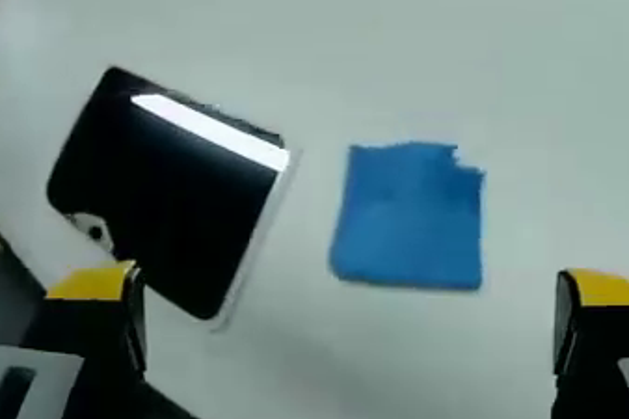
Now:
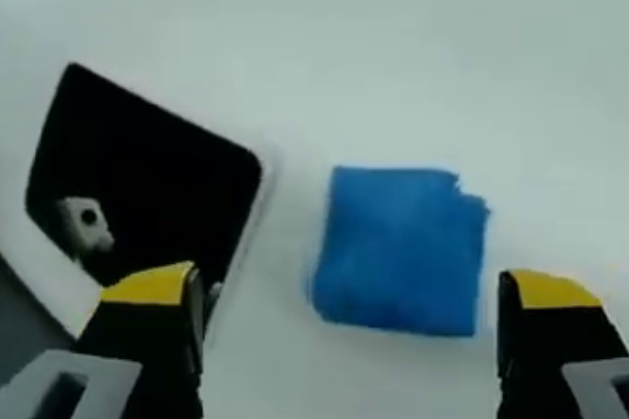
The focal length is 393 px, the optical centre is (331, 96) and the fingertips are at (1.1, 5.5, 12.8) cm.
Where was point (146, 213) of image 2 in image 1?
[169, 196]
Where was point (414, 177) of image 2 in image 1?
[419, 152]
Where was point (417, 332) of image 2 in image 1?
[425, 287]
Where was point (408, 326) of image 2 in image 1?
[416, 282]
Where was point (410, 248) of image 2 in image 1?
[417, 213]
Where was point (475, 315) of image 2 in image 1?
[479, 272]
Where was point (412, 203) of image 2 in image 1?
[417, 174]
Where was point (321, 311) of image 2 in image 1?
[337, 272]
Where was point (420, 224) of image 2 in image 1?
[426, 191]
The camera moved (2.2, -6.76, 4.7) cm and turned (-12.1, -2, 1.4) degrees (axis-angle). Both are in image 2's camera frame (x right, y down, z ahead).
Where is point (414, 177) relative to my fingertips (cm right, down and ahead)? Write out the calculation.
In image 1: (419, 152)
Lens distortion: small
With the camera's turn undone = (419, 152) rotated by (12.1, 2, -1.4) degrees = (433, 66)
Parallax in y = 66 - 177 = -111 px
Pixels from centre = 66 - 96 = -30 px
Depth = (focal length * move down - pixels from centre * move ahead) / parallax = (393 * (-6.76) - (-30) * 4.7) / (-111) = (-2656.68 - (-141)) / (-111) = -2515.68 / (-111) = 22.7 cm
Right of the camera: about 4.9 cm
Down from the camera: about 4.8 cm
Offset = (right, down, depth) - fingertips = (4.9, 4.8, 22.7) - (1.1, 5.5, 12.8) = (3.8, -0.7, 9.9) cm
Between the fingers? no
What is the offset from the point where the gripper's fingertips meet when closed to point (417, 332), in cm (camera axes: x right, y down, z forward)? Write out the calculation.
In image 1: (425, 287)
Lens distortion: too large to triangulate
Depth by eye: about 19.9 cm
Right of the camera: about 5.1 cm
Down from the camera: about 14.0 cm
Offset = (right, down, depth) - fingertips = (5.1, 14.0, 19.9) - (1.1, 5.5, 12.8) = (4.0, 8.5, 7.1) cm
Between the fingers? no
